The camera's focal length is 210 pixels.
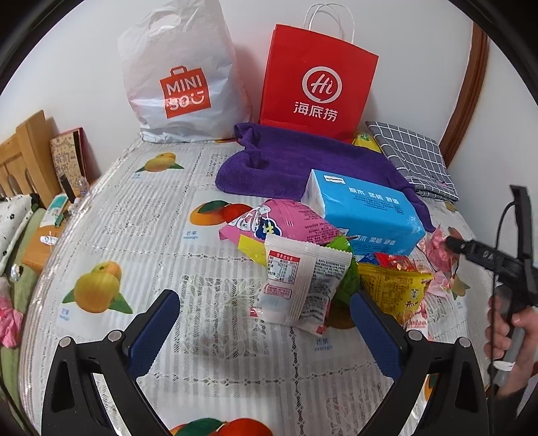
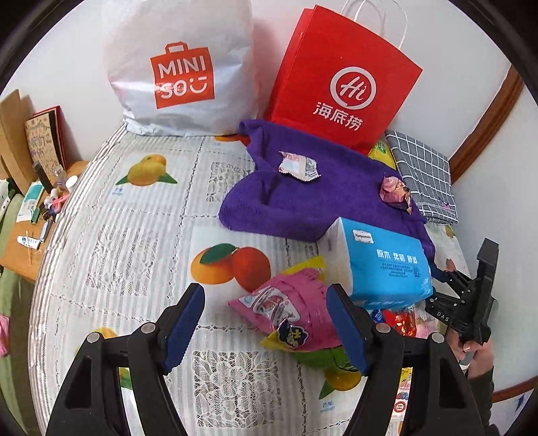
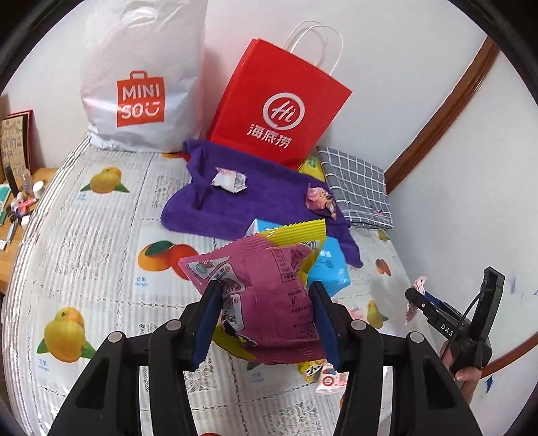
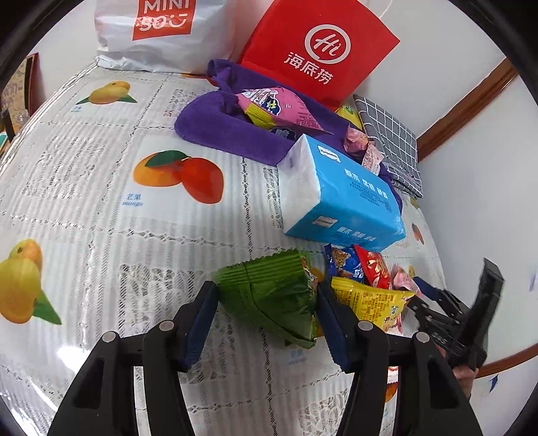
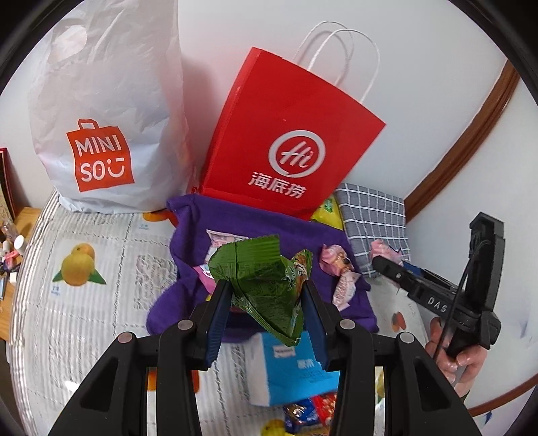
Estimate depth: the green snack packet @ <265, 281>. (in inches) 4.0 inches
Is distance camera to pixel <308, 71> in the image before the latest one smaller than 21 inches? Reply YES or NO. YES
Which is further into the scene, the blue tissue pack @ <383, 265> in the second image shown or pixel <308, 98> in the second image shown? pixel <308, 98> in the second image shown
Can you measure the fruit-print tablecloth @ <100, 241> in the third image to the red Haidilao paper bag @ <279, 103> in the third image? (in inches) 14.8 inches
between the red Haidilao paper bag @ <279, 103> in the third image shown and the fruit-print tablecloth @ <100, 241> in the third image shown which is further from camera the red Haidilao paper bag
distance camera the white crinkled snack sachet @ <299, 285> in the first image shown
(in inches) 5.7 inches
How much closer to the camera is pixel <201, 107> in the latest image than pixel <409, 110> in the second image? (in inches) 3.3 inches
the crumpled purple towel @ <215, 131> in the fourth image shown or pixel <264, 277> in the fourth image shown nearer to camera pixel <264, 277> in the fourth image shown
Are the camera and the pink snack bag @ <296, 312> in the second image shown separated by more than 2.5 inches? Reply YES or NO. YES
